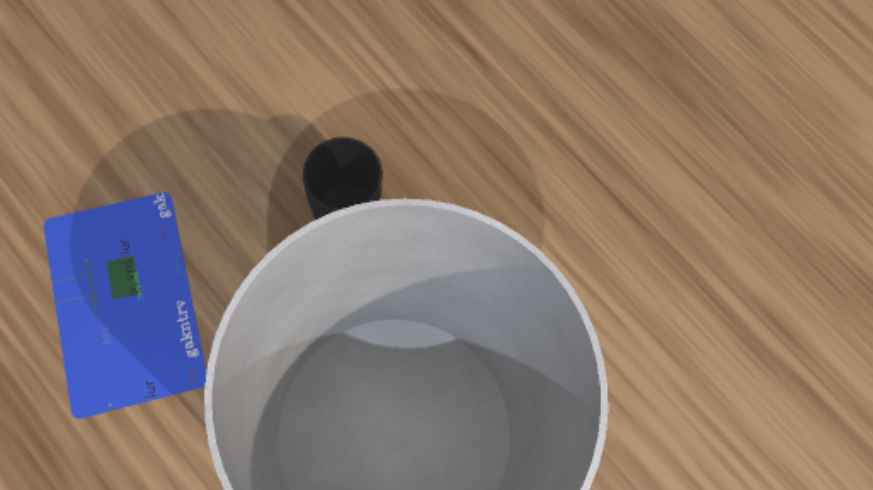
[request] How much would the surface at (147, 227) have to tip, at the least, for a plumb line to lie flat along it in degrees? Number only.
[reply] 90
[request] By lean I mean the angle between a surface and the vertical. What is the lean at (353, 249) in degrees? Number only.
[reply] 1
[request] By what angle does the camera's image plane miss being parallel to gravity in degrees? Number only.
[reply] 72
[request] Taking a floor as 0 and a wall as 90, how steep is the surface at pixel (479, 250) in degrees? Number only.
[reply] 89
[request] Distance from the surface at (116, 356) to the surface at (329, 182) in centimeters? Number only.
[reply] 11.2
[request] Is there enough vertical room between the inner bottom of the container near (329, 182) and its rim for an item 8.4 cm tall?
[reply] no
